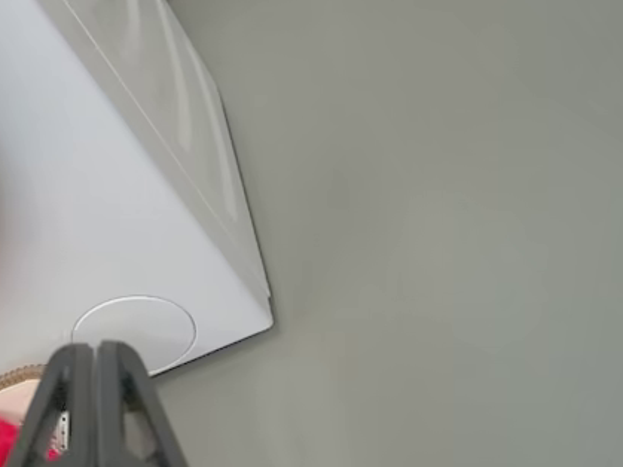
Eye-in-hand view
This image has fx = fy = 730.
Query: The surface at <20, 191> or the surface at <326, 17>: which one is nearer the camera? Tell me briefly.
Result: The surface at <20, 191>.
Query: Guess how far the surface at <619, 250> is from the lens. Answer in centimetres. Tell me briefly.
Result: The depth is 64.4 cm.
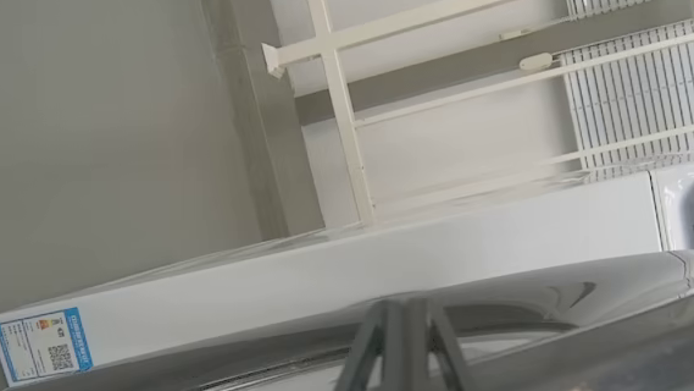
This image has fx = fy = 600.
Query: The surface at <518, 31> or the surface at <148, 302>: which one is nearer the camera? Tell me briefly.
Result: The surface at <148, 302>.
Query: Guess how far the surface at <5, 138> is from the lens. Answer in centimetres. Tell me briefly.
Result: The depth is 86.0 cm.
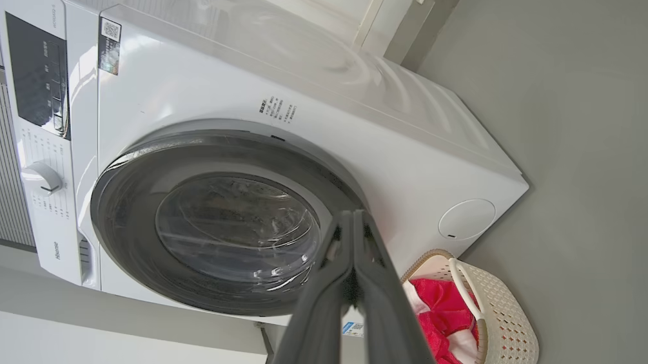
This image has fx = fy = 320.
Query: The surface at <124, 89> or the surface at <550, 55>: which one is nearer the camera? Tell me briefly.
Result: The surface at <124, 89>.
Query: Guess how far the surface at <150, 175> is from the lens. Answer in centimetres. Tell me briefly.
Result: The depth is 48.1 cm.
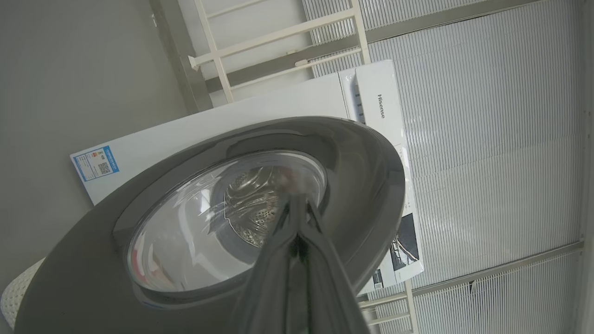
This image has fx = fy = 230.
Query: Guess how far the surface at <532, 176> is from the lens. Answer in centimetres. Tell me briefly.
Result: The depth is 142.9 cm.
